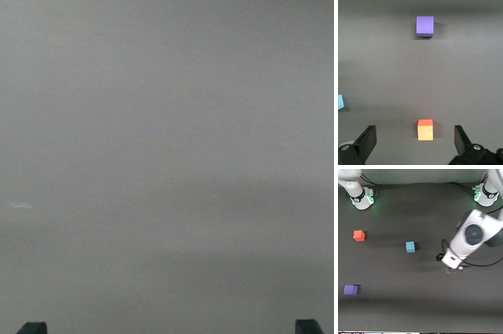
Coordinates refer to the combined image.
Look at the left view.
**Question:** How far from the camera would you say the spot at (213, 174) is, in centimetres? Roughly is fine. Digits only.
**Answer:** 40

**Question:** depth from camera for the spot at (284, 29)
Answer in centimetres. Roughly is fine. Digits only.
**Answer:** 38

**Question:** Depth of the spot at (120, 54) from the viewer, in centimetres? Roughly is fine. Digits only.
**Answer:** 39

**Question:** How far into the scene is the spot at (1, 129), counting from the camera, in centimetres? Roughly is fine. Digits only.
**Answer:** 40

